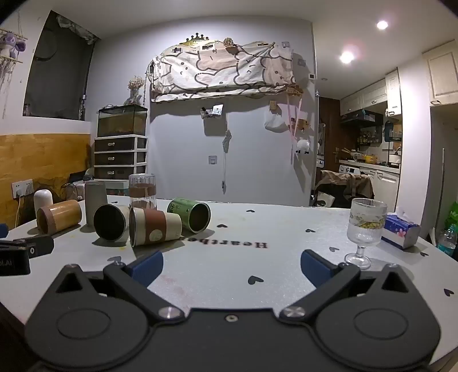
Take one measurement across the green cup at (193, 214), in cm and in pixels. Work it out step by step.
Physical size ≈ 10.6 cm
Edges: (171, 201), (208, 223)
Size in the image = sqrt((208 - 171)^2 + (223 - 201)^2) = 43 px
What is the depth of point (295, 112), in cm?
122.4
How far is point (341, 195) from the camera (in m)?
1.28
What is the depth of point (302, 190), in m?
1.34
